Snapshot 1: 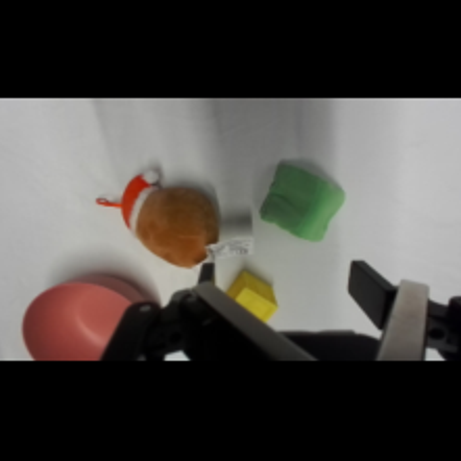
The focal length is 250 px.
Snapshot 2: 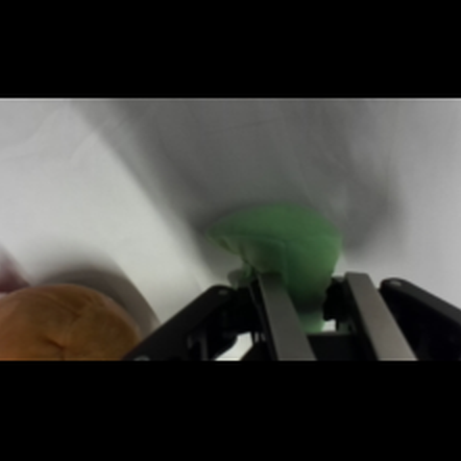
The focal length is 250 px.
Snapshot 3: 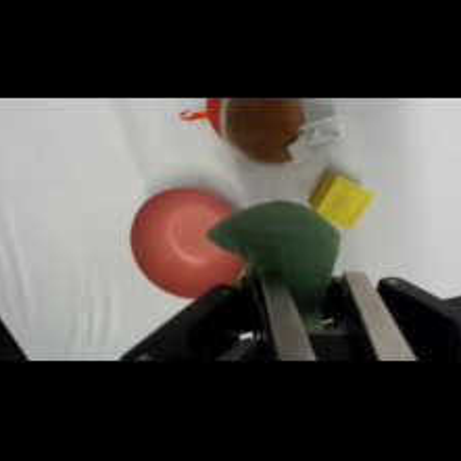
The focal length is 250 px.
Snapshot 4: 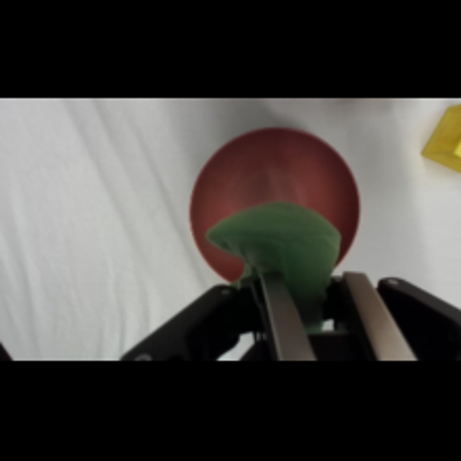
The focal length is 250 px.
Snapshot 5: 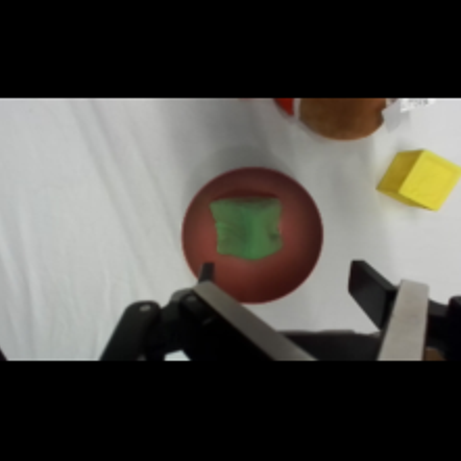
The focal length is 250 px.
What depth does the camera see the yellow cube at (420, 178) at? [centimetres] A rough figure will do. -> 29
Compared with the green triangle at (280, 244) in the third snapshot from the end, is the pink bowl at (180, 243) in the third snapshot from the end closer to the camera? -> No
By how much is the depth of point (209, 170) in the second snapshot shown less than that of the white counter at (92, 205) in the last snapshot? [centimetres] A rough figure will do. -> 22
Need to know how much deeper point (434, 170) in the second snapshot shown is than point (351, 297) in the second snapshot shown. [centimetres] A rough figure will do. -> 4
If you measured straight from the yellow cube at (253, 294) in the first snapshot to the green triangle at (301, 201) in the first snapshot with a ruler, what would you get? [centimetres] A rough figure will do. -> 14
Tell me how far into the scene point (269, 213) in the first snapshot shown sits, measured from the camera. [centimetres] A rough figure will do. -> 33
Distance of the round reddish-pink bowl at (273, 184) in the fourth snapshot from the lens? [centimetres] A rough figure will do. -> 30
